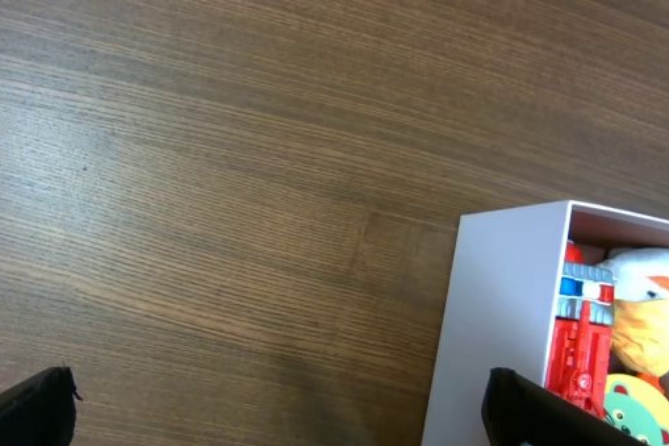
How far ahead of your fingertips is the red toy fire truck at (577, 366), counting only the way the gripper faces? 3.5 inches
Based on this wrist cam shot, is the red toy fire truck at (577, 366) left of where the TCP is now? nope
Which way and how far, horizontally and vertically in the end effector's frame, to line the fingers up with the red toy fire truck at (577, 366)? 5.7 inches right / 3.0 inches down
